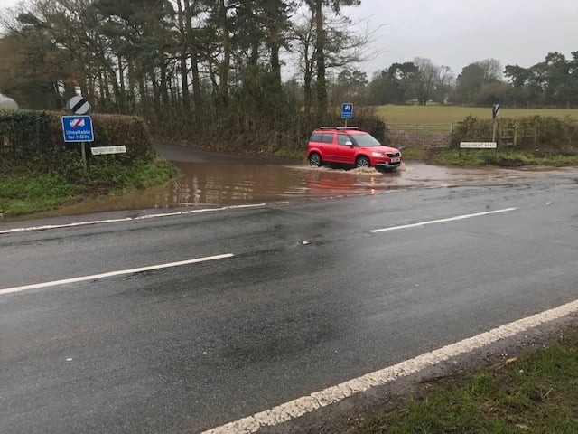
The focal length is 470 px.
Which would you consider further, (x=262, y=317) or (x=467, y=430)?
(x=262, y=317)

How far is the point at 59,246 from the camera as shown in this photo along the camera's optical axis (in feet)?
26.0

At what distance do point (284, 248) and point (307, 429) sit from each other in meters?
4.68

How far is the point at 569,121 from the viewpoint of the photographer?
1111 inches

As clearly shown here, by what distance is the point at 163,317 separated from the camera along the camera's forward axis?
4895 mm

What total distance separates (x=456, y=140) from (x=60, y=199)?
22279mm

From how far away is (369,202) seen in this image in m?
12.7

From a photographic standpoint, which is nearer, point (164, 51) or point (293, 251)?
point (293, 251)

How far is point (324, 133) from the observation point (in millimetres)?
22281

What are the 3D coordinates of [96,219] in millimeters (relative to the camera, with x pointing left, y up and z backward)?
(4346, -51, -10484)

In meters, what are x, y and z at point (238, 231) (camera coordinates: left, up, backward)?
(0.97, -0.29, -8.97)

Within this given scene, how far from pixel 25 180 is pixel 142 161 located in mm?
4762

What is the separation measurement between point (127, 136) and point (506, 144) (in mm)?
21179

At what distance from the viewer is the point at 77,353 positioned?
4102 millimetres

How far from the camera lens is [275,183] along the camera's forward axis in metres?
17.5

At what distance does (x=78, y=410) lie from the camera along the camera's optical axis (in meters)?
3.28

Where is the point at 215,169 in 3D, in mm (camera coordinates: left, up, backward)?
(3521, 2268, -22250)

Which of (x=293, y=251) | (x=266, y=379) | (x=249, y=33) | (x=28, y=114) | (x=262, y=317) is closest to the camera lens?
(x=266, y=379)

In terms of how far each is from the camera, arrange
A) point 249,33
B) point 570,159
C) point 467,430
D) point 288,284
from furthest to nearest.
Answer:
1. point 249,33
2. point 570,159
3. point 288,284
4. point 467,430

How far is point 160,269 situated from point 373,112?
24.6 metres

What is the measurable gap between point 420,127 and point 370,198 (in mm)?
23955

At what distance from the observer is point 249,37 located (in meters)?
30.5
